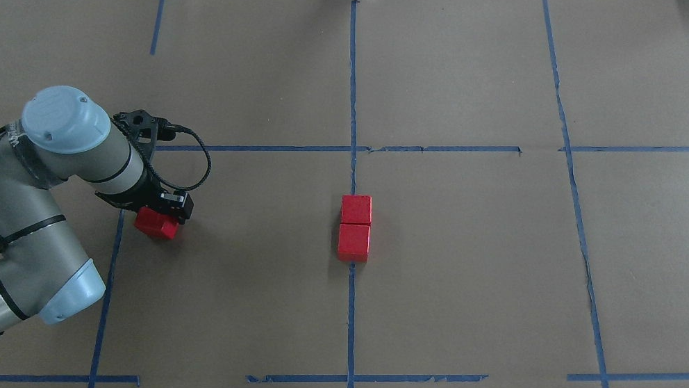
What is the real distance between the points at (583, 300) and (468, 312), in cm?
19.3
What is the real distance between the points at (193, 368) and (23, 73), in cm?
67.2
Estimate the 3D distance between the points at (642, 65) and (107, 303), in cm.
108.7
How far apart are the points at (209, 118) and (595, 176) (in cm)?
72.3
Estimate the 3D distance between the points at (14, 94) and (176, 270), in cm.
49.4
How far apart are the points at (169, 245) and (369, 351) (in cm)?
38.1
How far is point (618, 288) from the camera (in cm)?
81.3
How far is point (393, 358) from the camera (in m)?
0.767
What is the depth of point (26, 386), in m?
0.741
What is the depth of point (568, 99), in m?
0.938
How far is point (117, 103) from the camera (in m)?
0.931
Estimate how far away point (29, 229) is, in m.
0.538
